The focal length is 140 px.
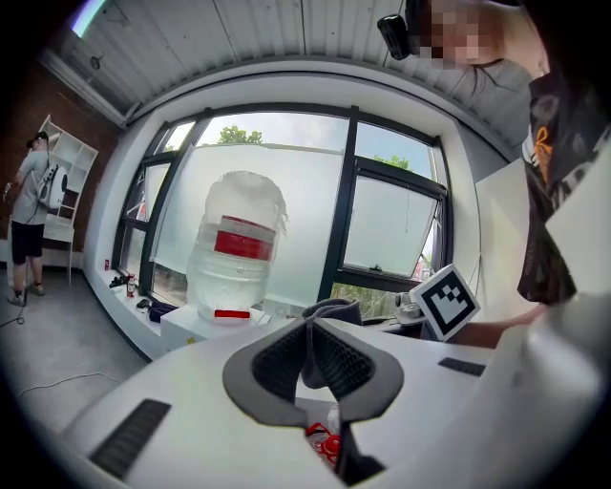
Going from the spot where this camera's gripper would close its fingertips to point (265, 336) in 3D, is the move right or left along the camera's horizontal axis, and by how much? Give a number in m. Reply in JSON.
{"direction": "left", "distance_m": 0.033}

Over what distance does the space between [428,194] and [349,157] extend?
2.382 feet

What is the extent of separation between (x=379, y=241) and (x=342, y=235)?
345mm

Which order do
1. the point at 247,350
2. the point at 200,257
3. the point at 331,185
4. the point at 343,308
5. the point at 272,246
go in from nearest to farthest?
1. the point at 247,350
2. the point at 343,308
3. the point at 200,257
4. the point at 272,246
5. the point at 331,185

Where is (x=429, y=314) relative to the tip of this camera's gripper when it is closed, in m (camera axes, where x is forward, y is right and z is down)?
(0.009, 0.122, 0.020)

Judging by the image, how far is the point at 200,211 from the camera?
3.497 ft

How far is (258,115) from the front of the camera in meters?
1.184

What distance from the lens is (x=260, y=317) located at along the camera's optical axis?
1.672 feet

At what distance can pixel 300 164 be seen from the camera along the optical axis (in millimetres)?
1054

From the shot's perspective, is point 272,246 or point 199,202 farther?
point 199,202

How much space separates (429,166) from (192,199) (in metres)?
2.255

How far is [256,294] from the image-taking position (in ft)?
1.415

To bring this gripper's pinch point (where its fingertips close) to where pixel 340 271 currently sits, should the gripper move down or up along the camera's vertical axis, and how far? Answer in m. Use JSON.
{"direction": "down", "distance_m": 0.109}

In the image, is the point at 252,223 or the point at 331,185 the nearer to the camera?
the point at 252,223

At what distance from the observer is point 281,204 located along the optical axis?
0.475m

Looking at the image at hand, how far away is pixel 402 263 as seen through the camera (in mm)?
1046

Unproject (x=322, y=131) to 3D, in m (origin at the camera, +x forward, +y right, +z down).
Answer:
(1.094, 0.133, -1.035)

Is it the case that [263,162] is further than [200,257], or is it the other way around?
[263,162]

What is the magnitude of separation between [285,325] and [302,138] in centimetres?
141.4

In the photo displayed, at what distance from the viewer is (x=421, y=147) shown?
106.5 centimetres

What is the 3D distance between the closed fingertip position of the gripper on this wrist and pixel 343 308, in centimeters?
8.2

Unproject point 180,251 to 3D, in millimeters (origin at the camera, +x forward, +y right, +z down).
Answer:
(1048, -1128, 48)

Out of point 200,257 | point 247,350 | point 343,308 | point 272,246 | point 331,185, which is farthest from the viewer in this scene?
point 331,185

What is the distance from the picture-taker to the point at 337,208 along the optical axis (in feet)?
3.013

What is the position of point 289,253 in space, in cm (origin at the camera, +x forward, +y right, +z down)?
(97.0, -12.0, 5.0)

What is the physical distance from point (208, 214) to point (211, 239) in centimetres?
7.5

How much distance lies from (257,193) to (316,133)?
44.27 inches
